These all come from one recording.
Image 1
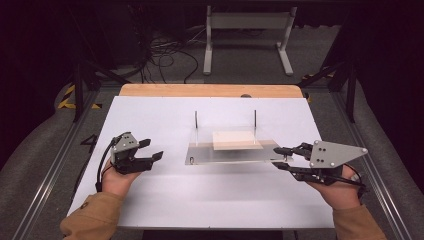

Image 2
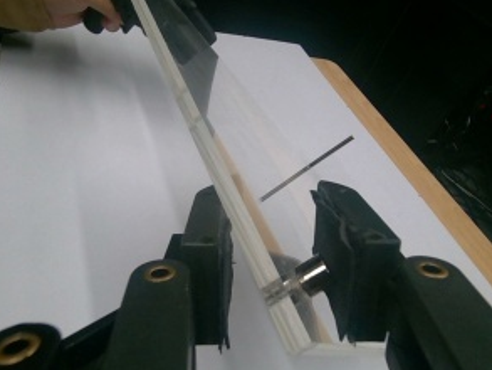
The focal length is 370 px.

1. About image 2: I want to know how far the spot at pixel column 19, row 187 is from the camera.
~0.309 m.
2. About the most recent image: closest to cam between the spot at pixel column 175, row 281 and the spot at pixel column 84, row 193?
The spot at pixel column 175, row 281.
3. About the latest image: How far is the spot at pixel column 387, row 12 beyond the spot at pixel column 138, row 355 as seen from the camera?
~1.373 m.
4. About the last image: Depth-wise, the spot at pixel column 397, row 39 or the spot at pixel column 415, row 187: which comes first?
The spot at pixel column 415, row 187.
